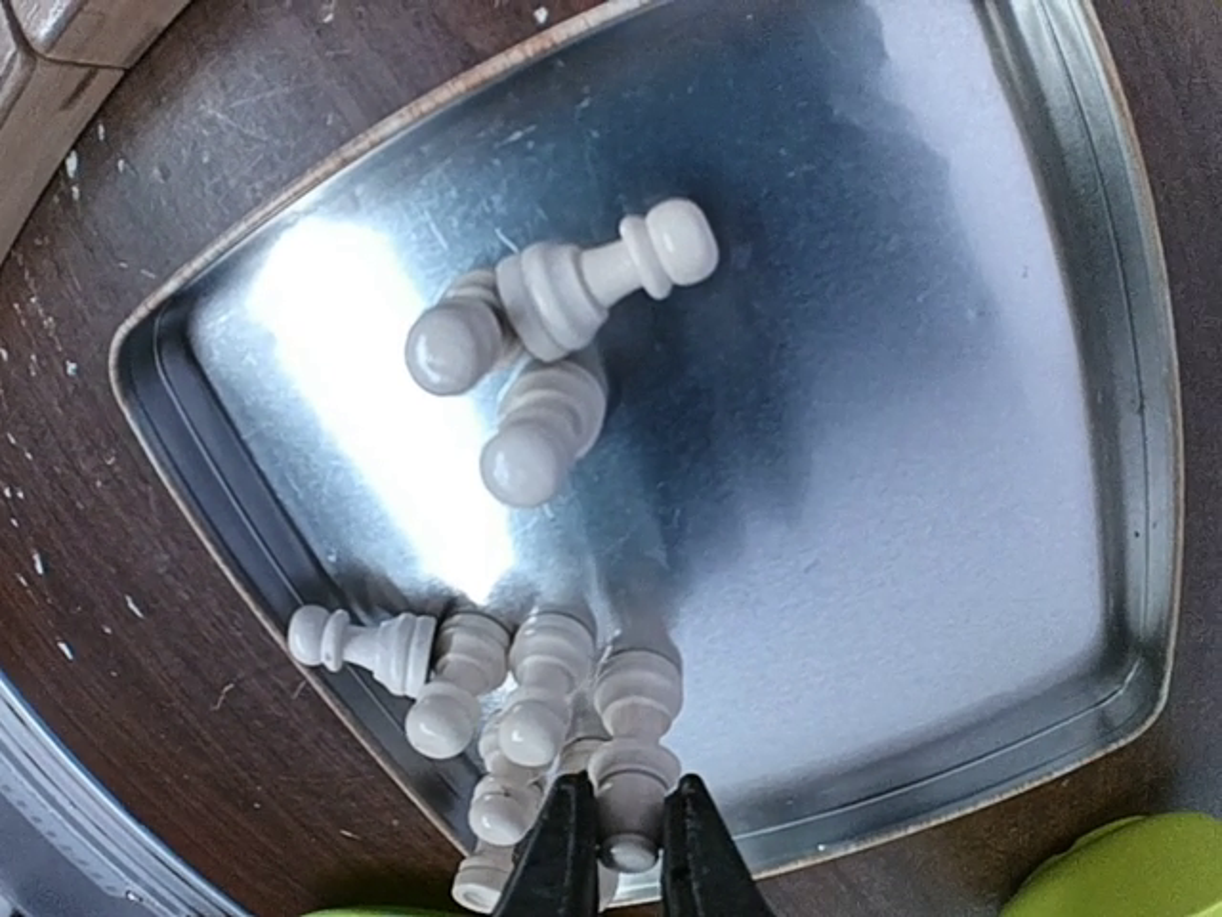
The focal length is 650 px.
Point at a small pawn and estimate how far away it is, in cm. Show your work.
Location: (558, 287)
Edge pixels: (509, 320), (707, 221)
Apparent size = √((707 - 509)² + (320 - 221)²) = 221 px
Actual size ≈ 2.8 cm
Distance = focal length × actual size / apparent size = 650 × 2.8 / 221 = 8.2 cm
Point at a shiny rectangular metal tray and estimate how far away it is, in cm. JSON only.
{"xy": [881, 478], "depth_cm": 10.4}
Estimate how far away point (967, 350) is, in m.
0.094
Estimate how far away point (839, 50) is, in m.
0.078
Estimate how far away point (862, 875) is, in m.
0.152
